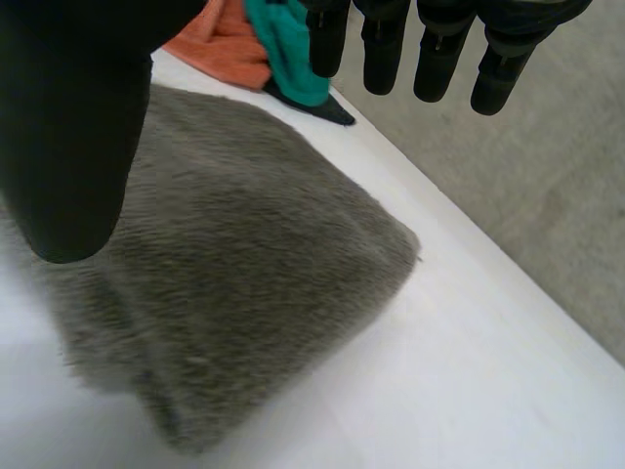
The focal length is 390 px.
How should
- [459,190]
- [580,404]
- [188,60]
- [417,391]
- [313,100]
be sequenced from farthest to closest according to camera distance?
[459,190] > [313,100] > [188,60] > [580,404] > [417,391]

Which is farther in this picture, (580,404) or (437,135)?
(437,135)

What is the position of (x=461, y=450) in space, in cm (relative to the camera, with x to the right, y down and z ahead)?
(8.8, 12.6, 22.0)

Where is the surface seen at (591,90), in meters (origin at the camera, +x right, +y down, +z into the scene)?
(0.416, -0.208, 0.562)

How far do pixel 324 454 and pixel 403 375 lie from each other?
0.088 m

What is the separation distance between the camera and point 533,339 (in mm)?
409

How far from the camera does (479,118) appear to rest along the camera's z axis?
2.198ft

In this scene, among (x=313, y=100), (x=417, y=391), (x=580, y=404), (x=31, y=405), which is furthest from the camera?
(x=313, y=100)

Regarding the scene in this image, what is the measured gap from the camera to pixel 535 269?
610mm

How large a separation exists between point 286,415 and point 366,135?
1.936 ft

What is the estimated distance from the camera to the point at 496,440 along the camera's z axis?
0.801ft

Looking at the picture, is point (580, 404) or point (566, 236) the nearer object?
point (580, 404)

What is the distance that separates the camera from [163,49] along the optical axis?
0.438m

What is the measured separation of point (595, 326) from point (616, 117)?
0.992 feet

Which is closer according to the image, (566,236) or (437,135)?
(566,236)

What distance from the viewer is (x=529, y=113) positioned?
616mm

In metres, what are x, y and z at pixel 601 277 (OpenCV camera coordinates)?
(0.423, 0.066, 0.553)

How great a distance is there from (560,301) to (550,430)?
0.363 metres

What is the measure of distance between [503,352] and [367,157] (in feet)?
1.089

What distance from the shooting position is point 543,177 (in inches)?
23.74

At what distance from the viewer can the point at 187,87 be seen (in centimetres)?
39.5

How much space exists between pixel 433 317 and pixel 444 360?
44 millimetres

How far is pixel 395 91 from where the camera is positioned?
2.551ft
